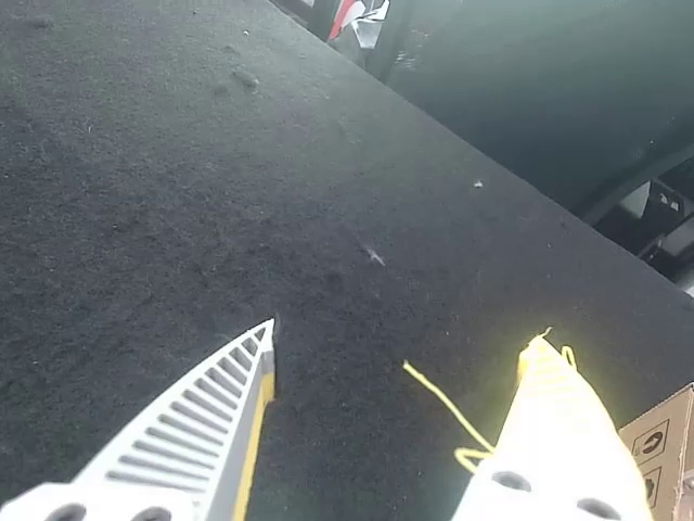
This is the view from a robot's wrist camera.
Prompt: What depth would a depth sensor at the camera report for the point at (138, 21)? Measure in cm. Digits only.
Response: 38.9

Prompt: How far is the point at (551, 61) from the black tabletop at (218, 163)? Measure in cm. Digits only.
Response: 44.6

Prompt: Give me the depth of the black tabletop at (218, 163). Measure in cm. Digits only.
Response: 30.6

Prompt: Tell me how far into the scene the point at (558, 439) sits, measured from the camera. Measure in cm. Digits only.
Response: 8.7

